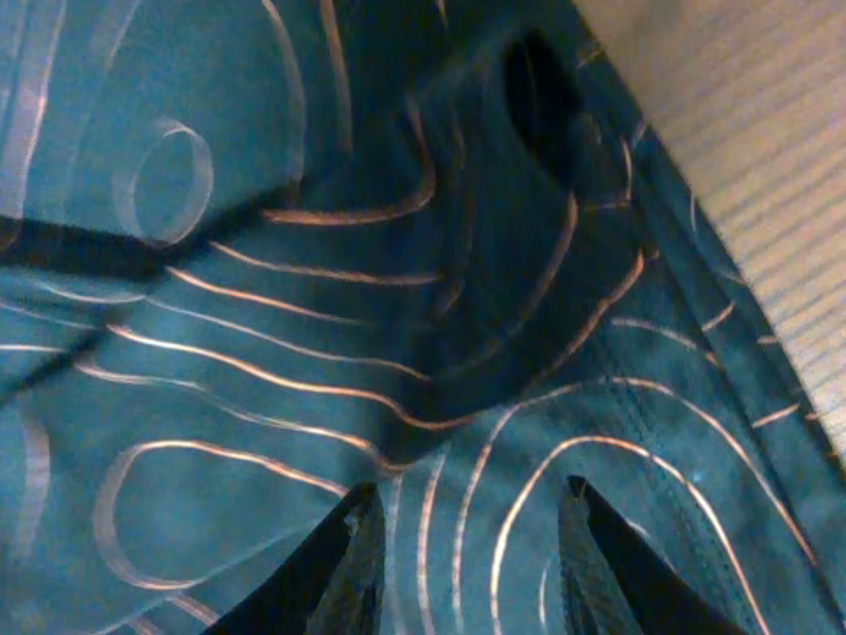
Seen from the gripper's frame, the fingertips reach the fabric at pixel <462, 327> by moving 0 inches left, 1 inch up and 1 inch forward.
